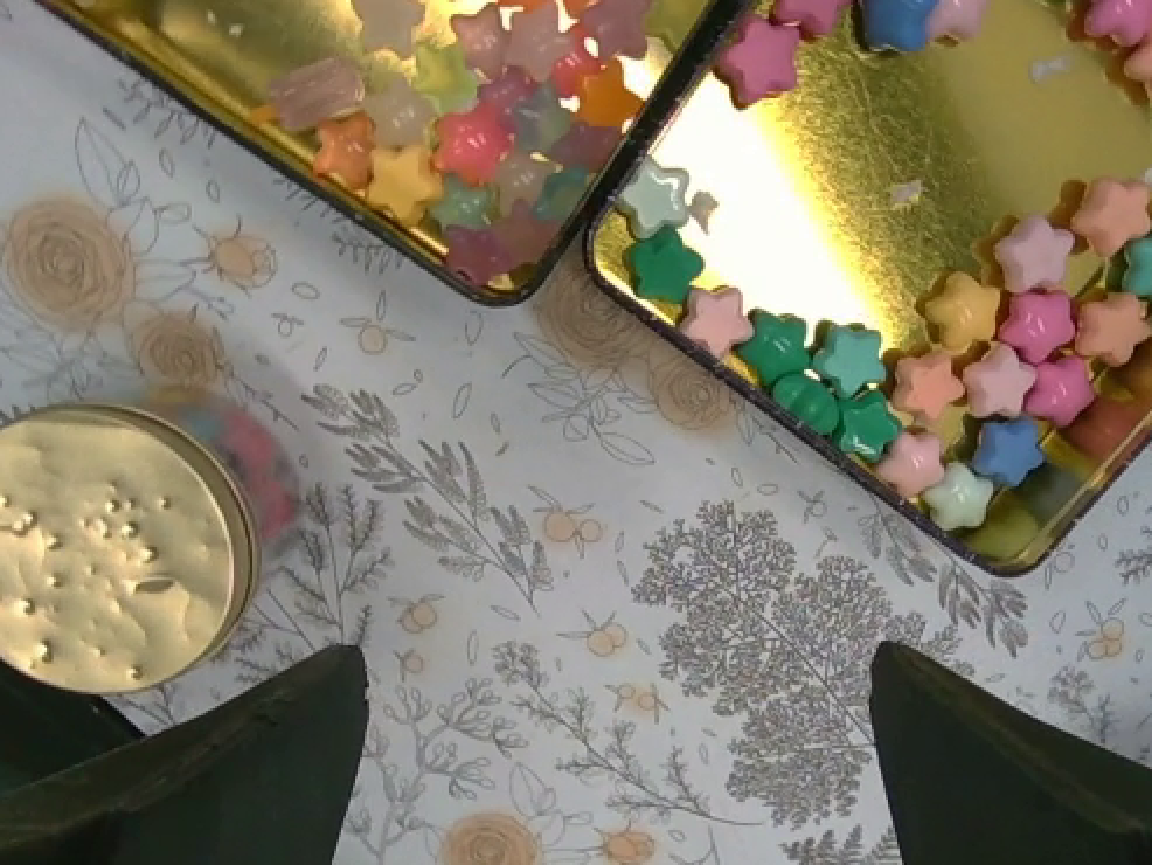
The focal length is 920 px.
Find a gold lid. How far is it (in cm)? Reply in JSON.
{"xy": [94, 538], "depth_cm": 25.1}
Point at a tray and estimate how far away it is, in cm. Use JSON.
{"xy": [821, 232], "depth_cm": 29.3}
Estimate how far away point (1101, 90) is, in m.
0.282
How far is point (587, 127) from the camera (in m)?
0.272
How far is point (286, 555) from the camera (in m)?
0.325
